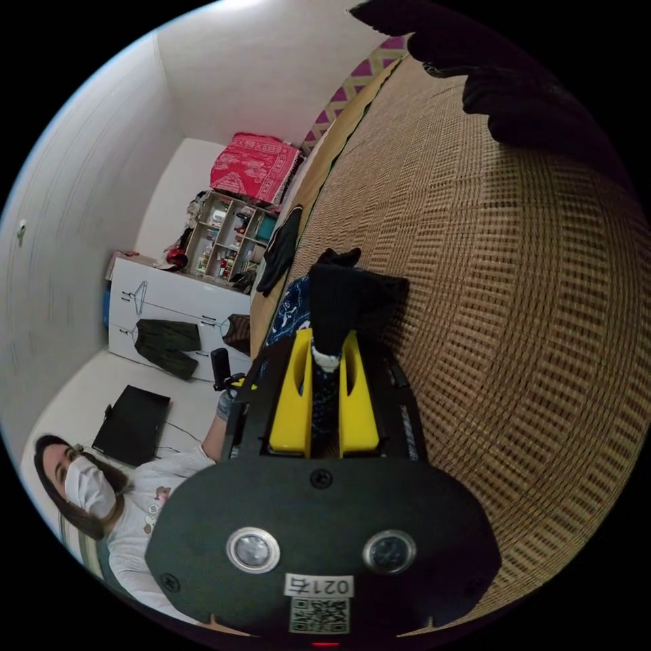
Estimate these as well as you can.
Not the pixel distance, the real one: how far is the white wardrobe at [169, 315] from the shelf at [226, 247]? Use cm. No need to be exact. 117 cm or so.
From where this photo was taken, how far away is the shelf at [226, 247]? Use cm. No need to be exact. Its depth is about 227 cm.
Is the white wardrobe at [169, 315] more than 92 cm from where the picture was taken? Yes
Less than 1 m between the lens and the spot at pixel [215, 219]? No
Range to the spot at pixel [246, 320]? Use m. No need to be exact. About 2.27 m.
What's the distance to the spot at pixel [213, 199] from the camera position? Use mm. I'd say 2041 mm.
